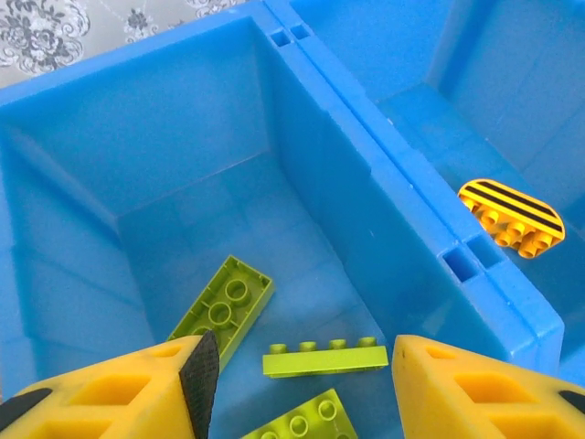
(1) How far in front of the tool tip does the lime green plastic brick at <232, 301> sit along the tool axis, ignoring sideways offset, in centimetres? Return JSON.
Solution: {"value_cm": 9.6}
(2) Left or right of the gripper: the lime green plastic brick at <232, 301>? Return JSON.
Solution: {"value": "left"}
